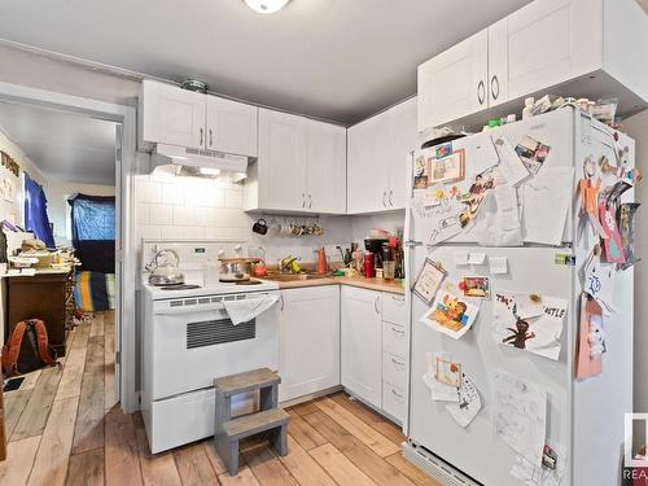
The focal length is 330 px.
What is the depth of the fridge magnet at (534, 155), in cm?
130.9
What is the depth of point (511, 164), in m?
1.375
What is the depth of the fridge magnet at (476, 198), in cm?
149.4
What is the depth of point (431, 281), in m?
1.707
